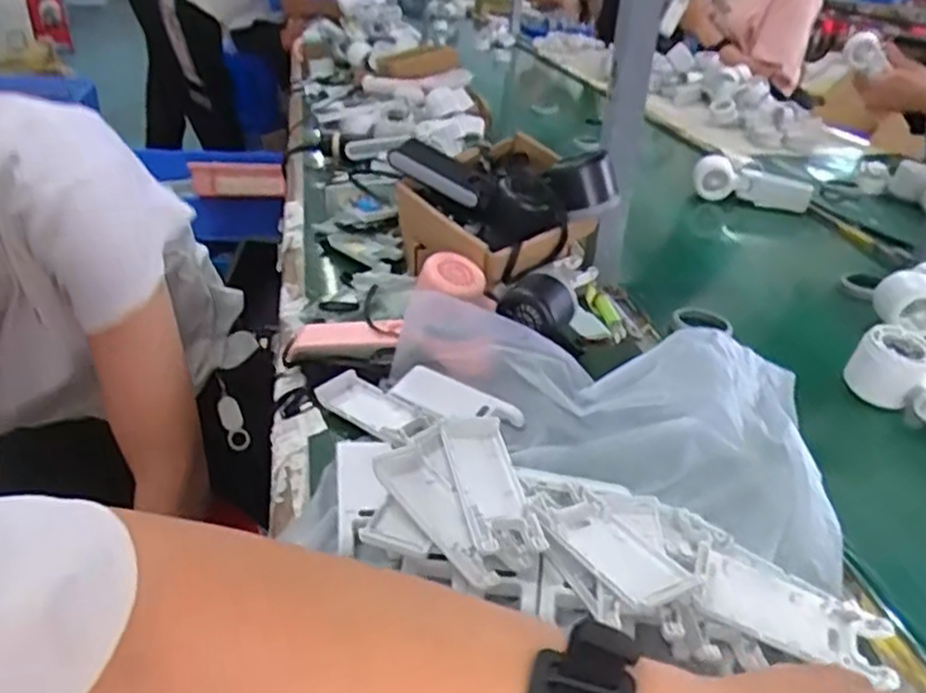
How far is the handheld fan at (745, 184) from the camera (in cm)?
107.4
